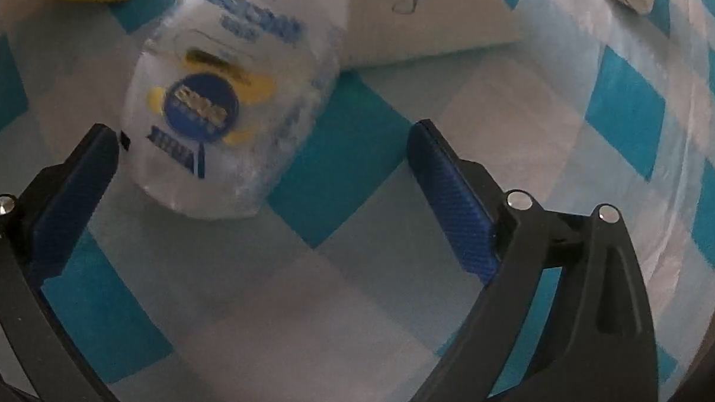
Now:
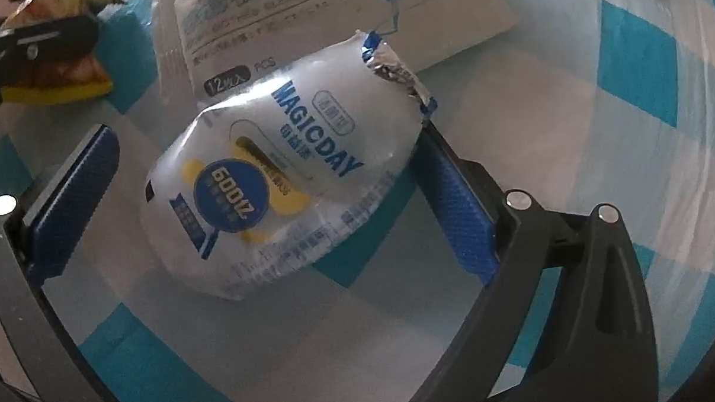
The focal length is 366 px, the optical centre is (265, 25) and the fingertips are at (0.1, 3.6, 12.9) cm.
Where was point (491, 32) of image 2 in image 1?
[498, 40]
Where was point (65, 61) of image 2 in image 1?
out of view
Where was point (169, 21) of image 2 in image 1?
out of view
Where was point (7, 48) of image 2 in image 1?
out of view
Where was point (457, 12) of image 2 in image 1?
[471, 12]
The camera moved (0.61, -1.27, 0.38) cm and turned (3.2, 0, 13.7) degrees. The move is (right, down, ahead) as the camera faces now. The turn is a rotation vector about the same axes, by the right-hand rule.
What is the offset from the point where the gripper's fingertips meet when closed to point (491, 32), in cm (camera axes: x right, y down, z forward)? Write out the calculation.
In image 1: (498, 40)
Lens distortion: too large to triangulate
Depth by eye ≈ 12.0 cm
Right of the camera ≈ 8.6 cm
Down from the camera ≈ 0.2 cm
From the fingertips = (right, down, depth) − fingertips = (8.6, 0.2, 12.0) − (0.1, 3.6, 12.9) = (8.5, -3.4, -0.9) cm
Is that point where the fingertips would close? no
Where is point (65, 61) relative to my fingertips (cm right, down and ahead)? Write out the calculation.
In image 1: out of view, so can't triangulate
Depth by eye ≈ 14.4 cm
Right of the camera ≈ -8.9 cm
Down from the camera ≈ 1.6 cm
From the fingertips = (right, down, depth) − fingertips = (-8.9, 1.6, 14.4) − (0.1, 3.6, 12.9) = (-9.0, -2.0, 1.5) cm
Is that point where the fingertips would close? no
